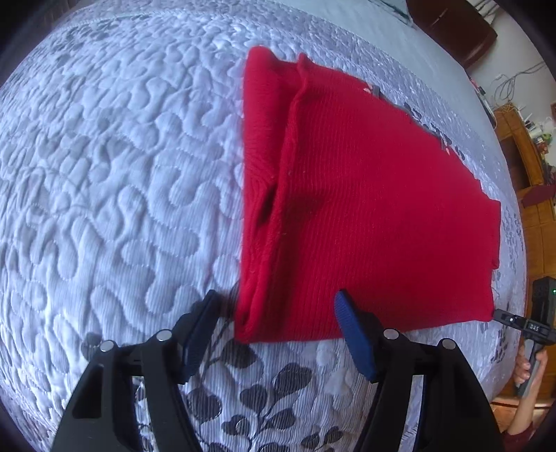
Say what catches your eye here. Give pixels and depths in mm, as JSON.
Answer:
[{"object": "red knit garment", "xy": [365, 208], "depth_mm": 152}, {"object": "quilted bed cover", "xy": [104, 173], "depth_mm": 102}]

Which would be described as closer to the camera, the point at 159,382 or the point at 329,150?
the point at 159,382

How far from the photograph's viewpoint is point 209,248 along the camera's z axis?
0.12 m

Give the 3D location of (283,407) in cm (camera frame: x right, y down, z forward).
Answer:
(0.4, 11.5, 11.0)

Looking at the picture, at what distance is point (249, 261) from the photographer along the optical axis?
11.9cm

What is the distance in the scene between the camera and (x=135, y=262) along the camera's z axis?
3.98 inches

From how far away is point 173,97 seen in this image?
127 millimetres

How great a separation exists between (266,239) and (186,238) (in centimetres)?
4.7

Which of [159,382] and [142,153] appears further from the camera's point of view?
[142,153]

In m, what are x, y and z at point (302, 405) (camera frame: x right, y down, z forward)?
(0.017, 0.119, 0.115)

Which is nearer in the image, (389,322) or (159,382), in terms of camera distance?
(159,382)

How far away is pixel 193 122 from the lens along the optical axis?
0.428 ft

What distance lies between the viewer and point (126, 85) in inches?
4.42

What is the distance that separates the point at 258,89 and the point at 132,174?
109 mm

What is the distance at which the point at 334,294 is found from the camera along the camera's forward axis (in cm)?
13.2

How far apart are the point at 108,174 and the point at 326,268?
0.16 m

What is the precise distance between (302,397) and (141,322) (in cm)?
11.5

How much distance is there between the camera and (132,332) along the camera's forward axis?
90mm
